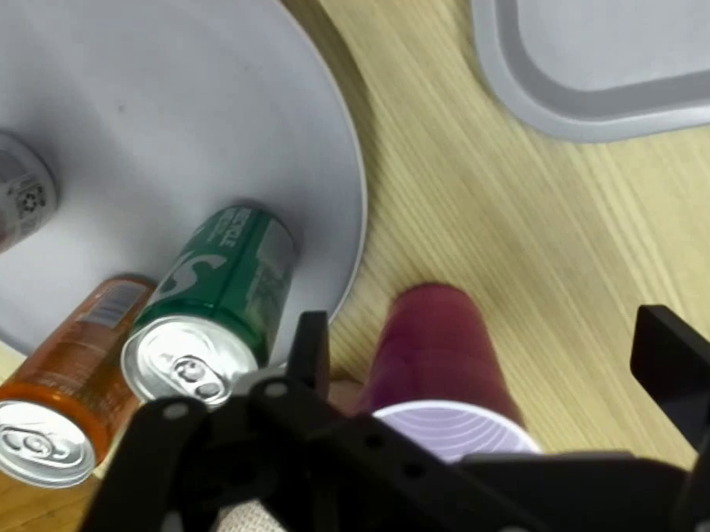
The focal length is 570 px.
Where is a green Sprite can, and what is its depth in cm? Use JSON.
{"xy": [204, 328], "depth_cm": 21.6}
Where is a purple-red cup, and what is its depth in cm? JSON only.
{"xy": [436, 394], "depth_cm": 21.4}
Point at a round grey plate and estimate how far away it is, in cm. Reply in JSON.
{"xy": [167, 92], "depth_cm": 27.7}
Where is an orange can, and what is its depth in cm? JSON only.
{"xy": [60, 408], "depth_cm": 24.6}
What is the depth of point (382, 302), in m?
0.329
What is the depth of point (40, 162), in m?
0.293
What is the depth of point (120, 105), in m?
0.282
